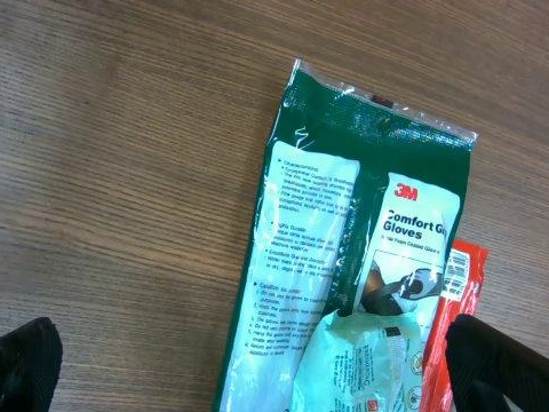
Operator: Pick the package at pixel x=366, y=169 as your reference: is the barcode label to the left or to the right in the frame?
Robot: right
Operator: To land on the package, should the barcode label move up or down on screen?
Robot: up
